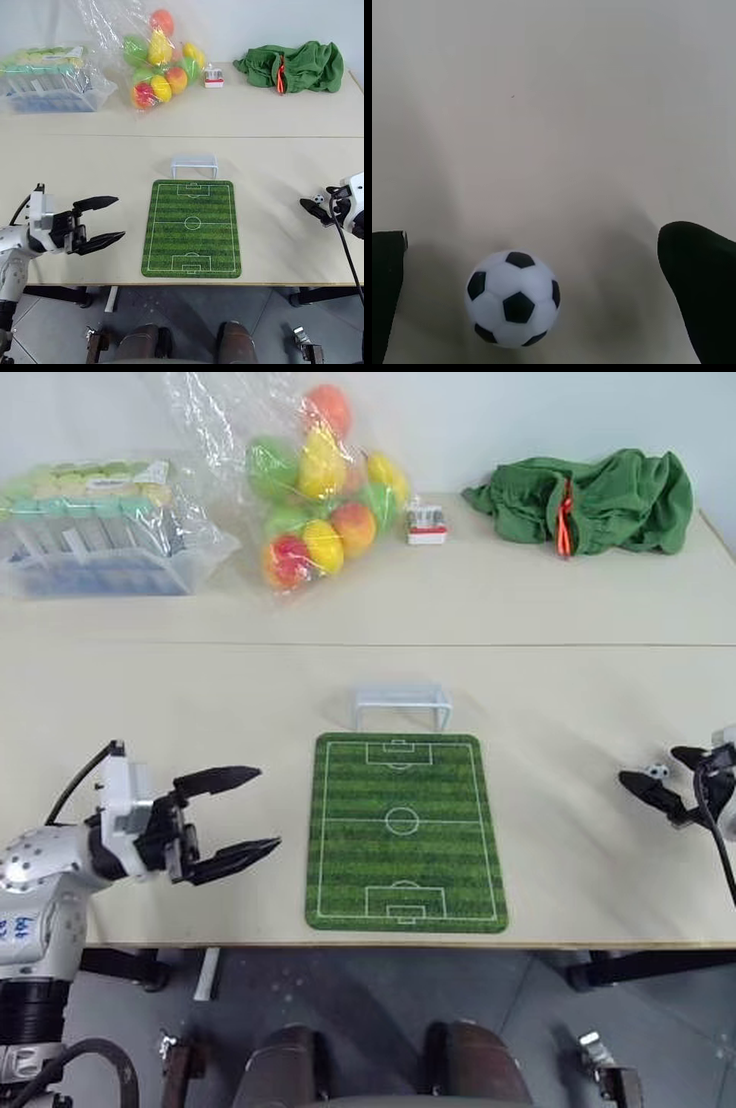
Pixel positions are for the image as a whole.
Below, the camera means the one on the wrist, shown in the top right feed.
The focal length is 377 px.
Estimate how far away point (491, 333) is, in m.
0.079
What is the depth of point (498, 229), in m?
0.109
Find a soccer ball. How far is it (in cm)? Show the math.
Position in the image: (512, 299)
Endpoints: (512, 251), (512, 347)
Apparent size = 347 − 251 = 96 px
Physical size ≈ 2.1 cm
Depth = focal length × physical size / apparent size = 377 × 2.1 / 96 = 8.2 cm
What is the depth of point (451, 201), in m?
0.111
